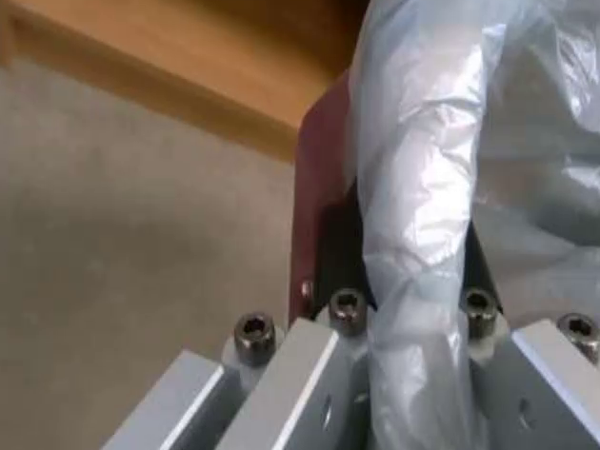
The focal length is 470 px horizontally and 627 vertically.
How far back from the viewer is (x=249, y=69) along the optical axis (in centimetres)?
50.5

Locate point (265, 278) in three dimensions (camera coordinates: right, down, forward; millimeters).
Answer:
(-36, 42, 502)

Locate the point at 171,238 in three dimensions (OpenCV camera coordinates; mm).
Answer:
(-124, 9, 470)

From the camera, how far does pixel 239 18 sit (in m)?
0.524

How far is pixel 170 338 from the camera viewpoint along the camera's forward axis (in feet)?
1.442

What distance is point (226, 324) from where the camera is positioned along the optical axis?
1.531 feet

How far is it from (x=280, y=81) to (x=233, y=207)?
0.388 feet

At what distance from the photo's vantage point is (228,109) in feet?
1.648

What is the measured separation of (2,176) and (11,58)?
0.309ft

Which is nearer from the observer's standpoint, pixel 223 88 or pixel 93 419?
pixel 93 419

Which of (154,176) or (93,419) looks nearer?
(93,419)

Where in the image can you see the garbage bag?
(552, 31)

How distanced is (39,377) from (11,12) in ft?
0.769

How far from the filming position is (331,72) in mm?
563

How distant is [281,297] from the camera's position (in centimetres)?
50.5

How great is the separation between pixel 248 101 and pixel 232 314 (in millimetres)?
165

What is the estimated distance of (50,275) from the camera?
1.361 feet

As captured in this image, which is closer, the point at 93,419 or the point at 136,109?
the point at 93,419
